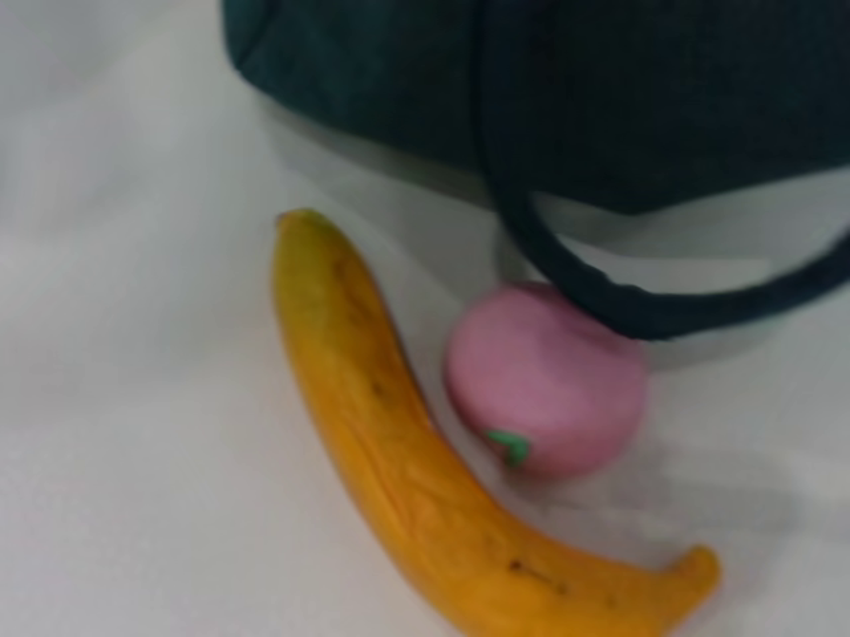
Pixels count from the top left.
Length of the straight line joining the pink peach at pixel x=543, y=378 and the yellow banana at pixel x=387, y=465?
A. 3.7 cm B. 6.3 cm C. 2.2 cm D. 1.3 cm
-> B. 6.3 cm
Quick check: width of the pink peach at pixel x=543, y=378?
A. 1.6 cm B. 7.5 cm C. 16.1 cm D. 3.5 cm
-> B. 7.5 cm
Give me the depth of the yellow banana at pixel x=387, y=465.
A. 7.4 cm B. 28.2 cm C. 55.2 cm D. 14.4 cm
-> B. 28.2 cm
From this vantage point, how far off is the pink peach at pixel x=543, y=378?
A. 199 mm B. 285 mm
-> B. 285 mm
